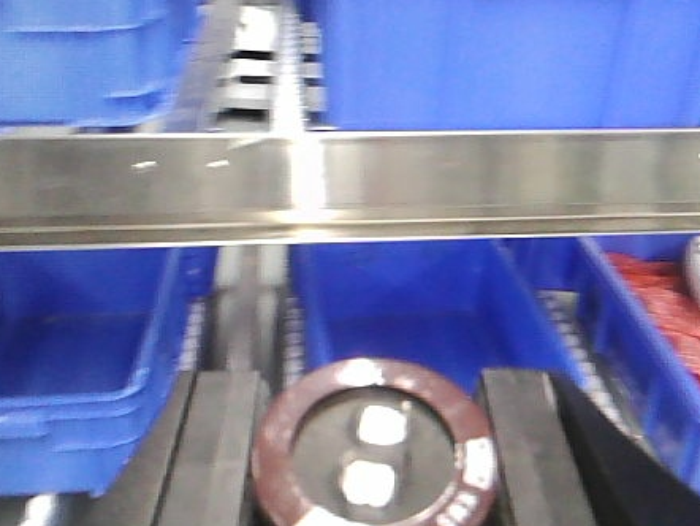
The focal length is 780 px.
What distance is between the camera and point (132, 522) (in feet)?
0.27

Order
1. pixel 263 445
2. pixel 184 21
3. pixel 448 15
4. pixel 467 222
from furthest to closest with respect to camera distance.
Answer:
pixel 184 21
pixel 467 222
pixel 448 15
pixel 263 445

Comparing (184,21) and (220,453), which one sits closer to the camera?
(220,453)

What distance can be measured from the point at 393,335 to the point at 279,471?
1.06m

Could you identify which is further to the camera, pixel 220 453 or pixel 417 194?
pixel 417 194

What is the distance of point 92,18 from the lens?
2.035ft

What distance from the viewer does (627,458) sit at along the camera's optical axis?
88mm

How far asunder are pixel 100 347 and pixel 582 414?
1.10m

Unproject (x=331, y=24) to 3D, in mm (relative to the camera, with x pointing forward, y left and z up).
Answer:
(609, 14, 187)

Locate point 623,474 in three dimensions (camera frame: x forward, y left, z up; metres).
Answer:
(0.086, -0.029, -0.022)

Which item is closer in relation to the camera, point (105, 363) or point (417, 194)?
point (417, 194)

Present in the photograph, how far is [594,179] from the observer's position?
2.155 ft

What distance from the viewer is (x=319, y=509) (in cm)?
8.6

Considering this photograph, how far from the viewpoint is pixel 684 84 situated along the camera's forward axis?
65.8cm

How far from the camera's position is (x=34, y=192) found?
0.62 metres

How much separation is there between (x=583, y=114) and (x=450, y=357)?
0.45 metres

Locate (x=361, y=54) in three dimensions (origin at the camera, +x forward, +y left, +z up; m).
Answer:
(0.612, -0.010, 0.164)

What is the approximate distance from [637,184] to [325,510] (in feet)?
2.07

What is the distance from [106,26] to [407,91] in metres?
0.24

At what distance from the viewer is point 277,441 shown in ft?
0.30

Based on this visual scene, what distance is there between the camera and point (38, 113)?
66.3cm

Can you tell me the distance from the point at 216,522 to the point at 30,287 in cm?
115.6

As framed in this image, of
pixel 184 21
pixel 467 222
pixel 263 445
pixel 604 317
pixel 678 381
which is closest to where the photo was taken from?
pixel 263 445
